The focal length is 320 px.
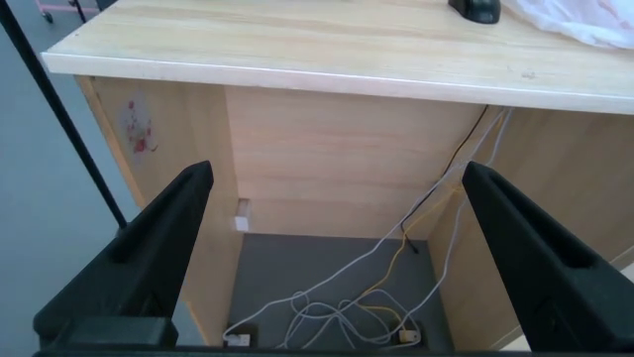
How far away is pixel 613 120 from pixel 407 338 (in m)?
0.830

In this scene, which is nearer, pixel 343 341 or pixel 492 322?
pixel 492 322

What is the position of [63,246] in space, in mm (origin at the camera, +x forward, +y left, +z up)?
(1226, 938, -220)

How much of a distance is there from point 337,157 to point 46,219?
118.7 cm

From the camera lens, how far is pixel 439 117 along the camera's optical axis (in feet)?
2.966

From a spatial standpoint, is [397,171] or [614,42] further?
[397,171]

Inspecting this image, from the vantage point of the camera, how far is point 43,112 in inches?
65.45

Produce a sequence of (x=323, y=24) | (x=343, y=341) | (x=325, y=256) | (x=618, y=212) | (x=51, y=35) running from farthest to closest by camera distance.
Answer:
(x=51, y=35) → (x=325, y=256) → (x=343, y=341) → (x=618, y=212) → (x=323, y=24)

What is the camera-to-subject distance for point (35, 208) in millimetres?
1322

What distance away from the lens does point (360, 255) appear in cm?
124.7

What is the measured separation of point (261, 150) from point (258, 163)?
0.057m

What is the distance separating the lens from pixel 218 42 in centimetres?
34.3

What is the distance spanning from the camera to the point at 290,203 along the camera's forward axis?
46.03 inches

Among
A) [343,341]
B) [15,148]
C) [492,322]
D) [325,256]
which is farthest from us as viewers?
[15,148]

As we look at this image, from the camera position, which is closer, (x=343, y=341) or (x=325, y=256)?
(x=343, y=341)

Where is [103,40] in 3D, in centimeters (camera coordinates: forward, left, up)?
(33.1, 21.4, 15.1)

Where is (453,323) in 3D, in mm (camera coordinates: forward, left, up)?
(1099, -473, -460)

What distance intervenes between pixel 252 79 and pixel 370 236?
107.0 cm

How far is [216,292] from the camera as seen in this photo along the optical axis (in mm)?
884

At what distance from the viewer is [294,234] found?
1.295m

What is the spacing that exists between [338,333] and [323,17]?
97.0 cm

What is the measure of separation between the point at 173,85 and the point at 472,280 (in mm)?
965

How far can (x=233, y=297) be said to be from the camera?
1117 millimetres
